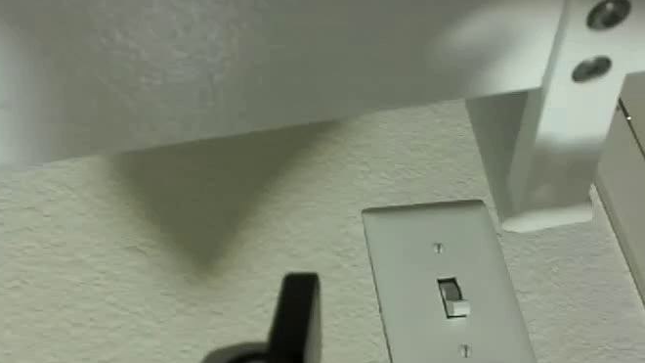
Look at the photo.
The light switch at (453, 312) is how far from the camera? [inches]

14.3

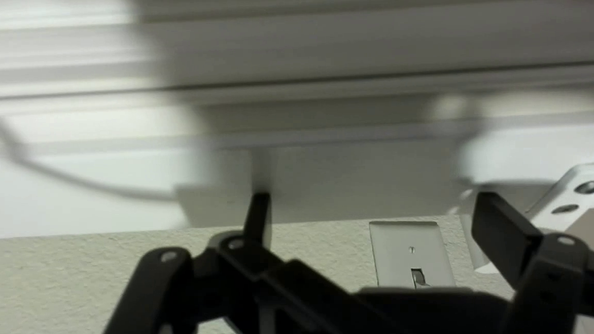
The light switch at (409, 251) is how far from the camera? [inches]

14.5

